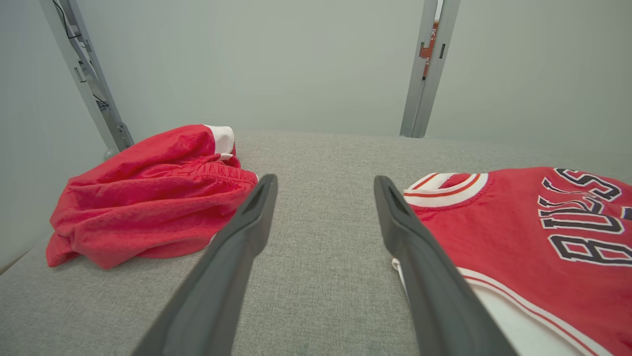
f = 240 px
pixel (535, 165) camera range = 35 cm
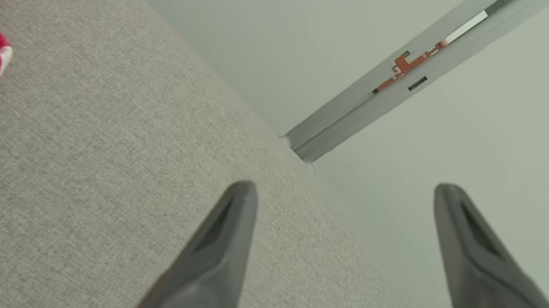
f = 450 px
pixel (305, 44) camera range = 71 cm
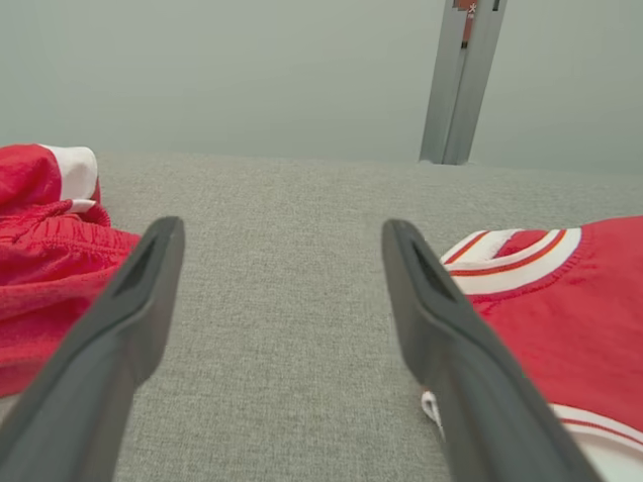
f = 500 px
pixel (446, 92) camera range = 73 cm
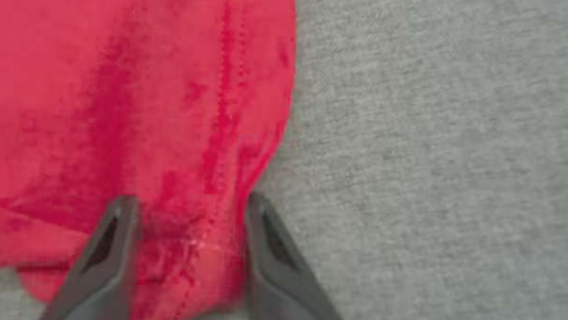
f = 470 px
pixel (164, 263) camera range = 10 cm
